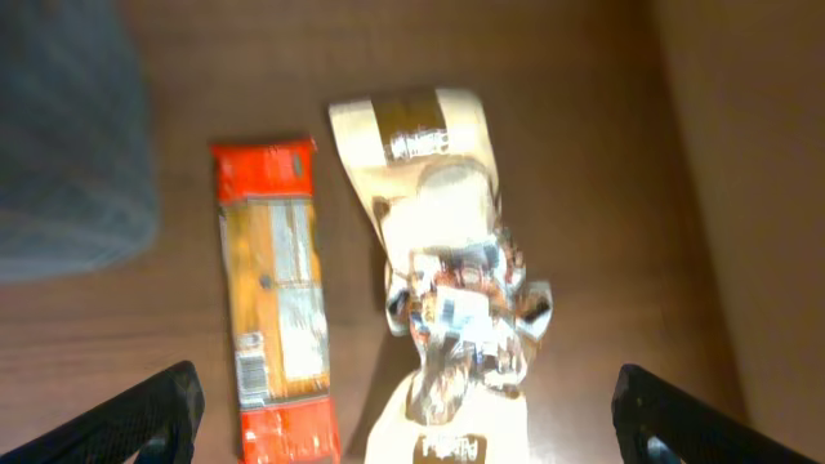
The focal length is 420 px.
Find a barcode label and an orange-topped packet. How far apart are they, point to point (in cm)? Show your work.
Barcode label: at (250, 361), depth ≈ 35.8 cm
Orange-topped packet: at (264, 172), depth ≈ 38.7 cm
Difference across the image ≈ 16.7 cm
Depth difference = 38.7 - 35.8 = 2.9 cm
Straight-line distance = √(difference across the image² + depth difference²) = √(16.7² + 2.9²) = 16.9 cm
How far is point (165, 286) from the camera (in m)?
0.39
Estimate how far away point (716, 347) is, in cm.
47.4
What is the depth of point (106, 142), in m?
0.29
